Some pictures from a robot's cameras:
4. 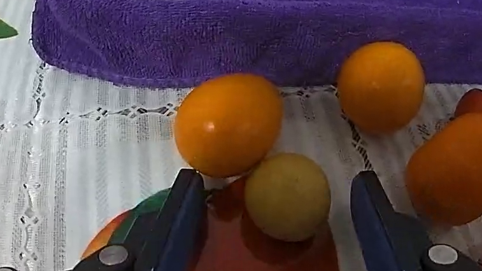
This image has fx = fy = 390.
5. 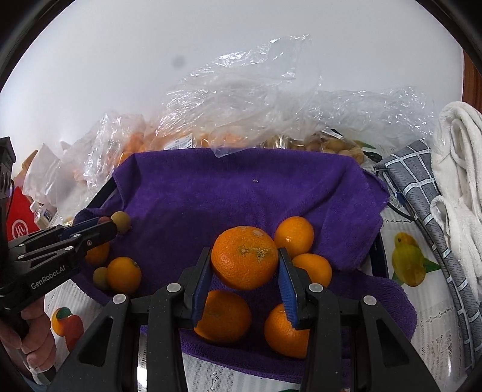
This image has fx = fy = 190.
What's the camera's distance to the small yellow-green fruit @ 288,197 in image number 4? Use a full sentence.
The z-distance from the camera to the small yellow-green fruit @ 288,197 in image number 4 is 4.2 inches.
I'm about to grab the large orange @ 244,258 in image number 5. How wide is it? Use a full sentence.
From the image, the width of the large orange @ 244,258 in image number 5 is estimated at 1.5 inches.
